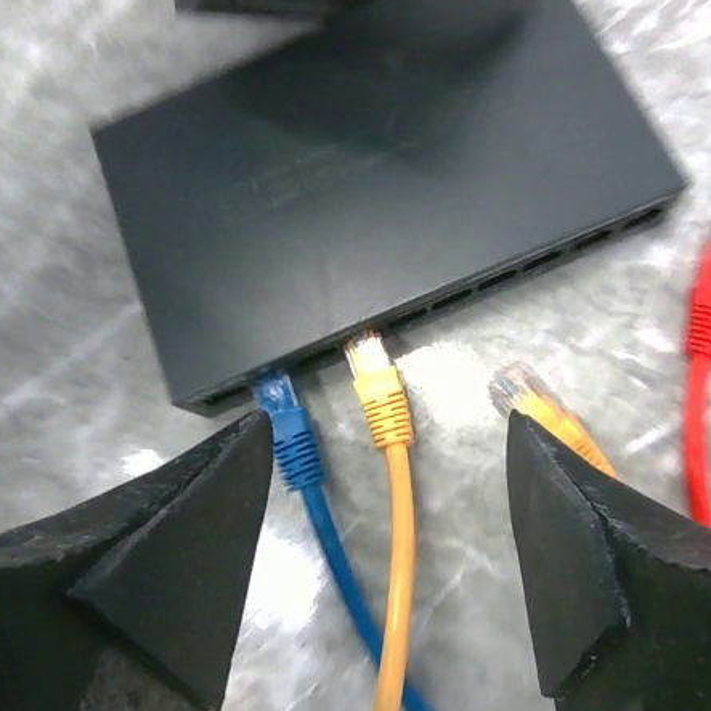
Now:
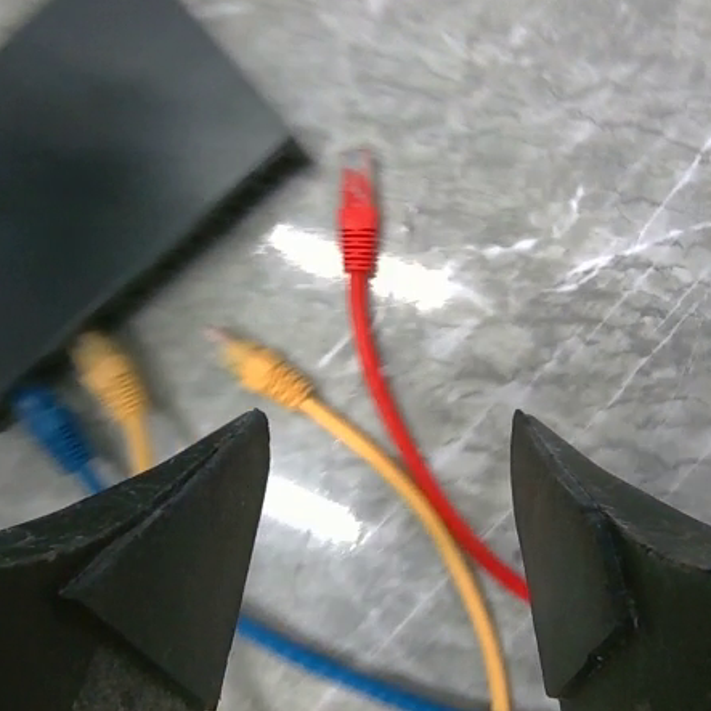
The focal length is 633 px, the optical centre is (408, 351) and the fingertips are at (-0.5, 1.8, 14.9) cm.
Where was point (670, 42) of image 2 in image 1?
out of view
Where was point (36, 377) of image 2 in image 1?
[289, 367]
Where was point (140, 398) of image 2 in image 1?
[409, 428]
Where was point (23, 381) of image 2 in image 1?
[276, 368]
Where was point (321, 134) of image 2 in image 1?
[680, 197]
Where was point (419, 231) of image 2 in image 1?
out of view
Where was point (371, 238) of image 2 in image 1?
out of view
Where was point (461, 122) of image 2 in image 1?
out of view
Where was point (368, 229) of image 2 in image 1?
out of view
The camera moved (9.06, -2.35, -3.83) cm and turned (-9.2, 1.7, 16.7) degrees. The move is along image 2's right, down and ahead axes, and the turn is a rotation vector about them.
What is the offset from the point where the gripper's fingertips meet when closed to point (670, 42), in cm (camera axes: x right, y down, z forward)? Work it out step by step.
Match in image 1: out of view, so can't triangulate
Estimated depth ~ 21.6 cm
Right of the camera ~ 9.1 cm
Down from the camera ~ -10.7 cm
Offset = (right, down, depth) - fingertips = (9.1, -10.7, 21.6) - (-0.5, 1.8, 14.9) = (9.6, -12.5, 6.7) cm
Between the fingers? no
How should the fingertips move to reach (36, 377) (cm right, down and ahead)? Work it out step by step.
Match in image 1: (289, 367)
Lens distortion: small
Without the rotation = (289, 367) rotated by (9.2, -1.7, -16.7) degrees = (264, 303)
Shift in x = 264 - 36 = 228 px
Pixels from centre = 264 - 408 = -144 px
Depth = (focal length * move right - pixels from centre * move ahead) / shift = (633 * 9.06 - (-144) * (-3.83)) / 228 = (5734.98 - 551.52) / 228 = 5183.46 / 228 = 22.7 cm
Right of the camera ~ -13.5 cm
Down from the camera ~ 1.0 cm
Offset = (right, down, depth) - fingertips = (-13.5, 1.0, 22.7) - (-0.5, 1.8, 14.9) = (-13.0, -0.8, 7.8) cm
Between the fingers? no
